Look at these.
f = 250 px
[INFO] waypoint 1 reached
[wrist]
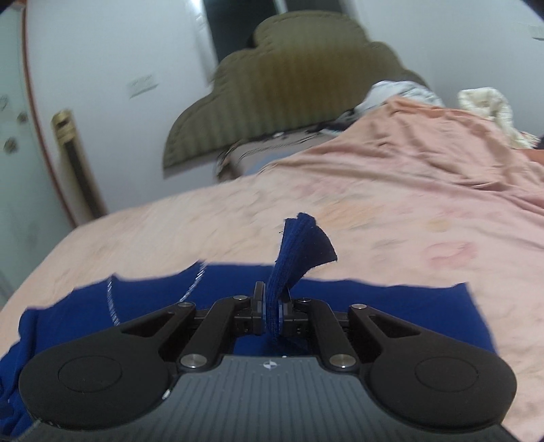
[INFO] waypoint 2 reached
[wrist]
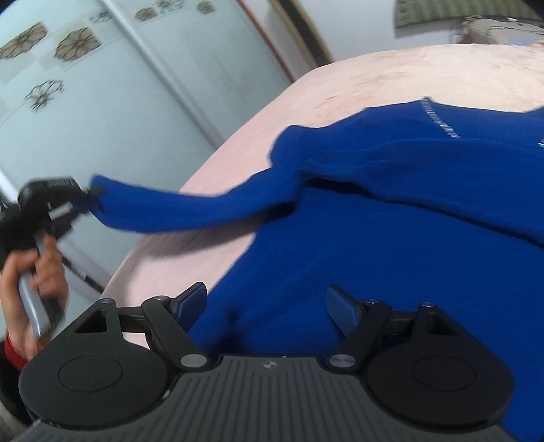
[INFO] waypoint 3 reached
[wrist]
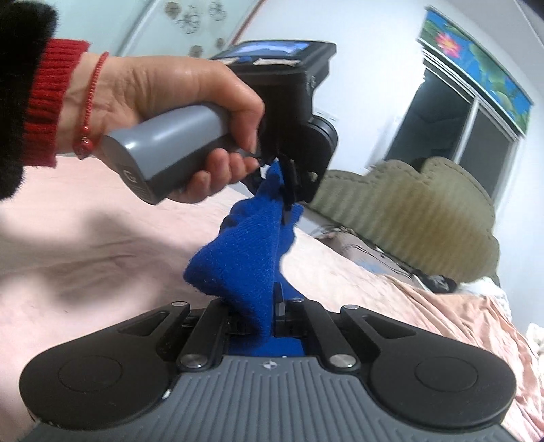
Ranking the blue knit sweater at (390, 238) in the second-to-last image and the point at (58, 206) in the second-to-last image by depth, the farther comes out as the point at (58, 206) in the second-to-last image.
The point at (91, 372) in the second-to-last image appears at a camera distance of 0.042 meters.
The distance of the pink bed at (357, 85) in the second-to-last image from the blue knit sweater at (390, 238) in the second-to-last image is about 0.400 meters.
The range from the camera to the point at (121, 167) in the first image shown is 1.309 meters.
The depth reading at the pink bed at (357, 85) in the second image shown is 0.435 meters.
